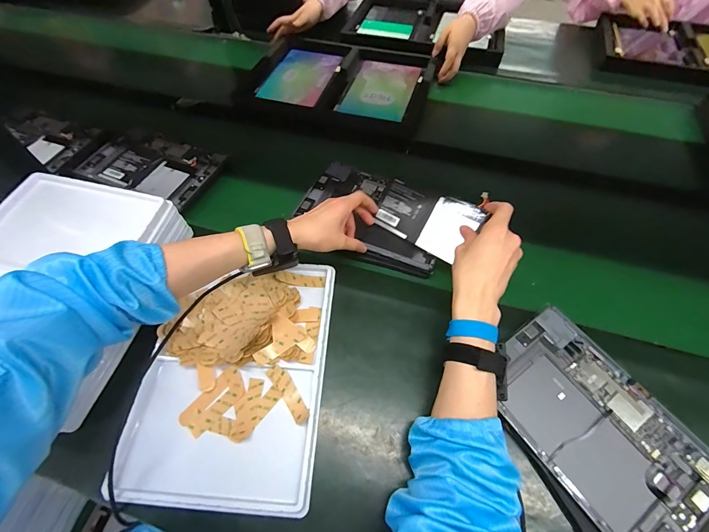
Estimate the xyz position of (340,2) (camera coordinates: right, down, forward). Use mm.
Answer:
(-40, -729, 906)

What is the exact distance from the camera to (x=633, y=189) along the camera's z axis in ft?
2.04

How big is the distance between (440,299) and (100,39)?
1.37 metres

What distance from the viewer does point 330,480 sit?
39.4 centimetres

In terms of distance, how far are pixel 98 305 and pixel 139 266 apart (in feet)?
0.16

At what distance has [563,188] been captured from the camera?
625 millimetres

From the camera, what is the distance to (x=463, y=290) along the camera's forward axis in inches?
15.44

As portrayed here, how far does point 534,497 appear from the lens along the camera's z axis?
1.243 ft

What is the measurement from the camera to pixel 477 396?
345 millimetres

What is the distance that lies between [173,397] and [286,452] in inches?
6.73

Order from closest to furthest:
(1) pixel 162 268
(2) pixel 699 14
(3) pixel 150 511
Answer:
(1) pixel 162 268, (3) pixel 150 511, (2) pixel 699 14

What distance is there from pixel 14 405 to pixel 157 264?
153mm

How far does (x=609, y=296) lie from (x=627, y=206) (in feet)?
0.76

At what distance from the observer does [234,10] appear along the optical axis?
0.97 metres

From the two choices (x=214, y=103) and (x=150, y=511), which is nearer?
(x=150, y=511)

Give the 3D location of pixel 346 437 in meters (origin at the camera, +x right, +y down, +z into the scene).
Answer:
(-0.010, 0.218, 0.417)

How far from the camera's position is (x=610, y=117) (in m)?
0.79

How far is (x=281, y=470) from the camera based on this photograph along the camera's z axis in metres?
0.40

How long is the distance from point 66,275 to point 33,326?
65 mm

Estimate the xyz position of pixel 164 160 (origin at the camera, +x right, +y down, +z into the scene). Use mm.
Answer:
(-379, -210, 652)

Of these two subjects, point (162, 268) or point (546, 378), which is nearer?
point (162, 268)

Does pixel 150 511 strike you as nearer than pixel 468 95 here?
Yes

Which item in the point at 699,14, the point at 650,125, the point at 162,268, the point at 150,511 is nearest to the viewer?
the point at 162,268
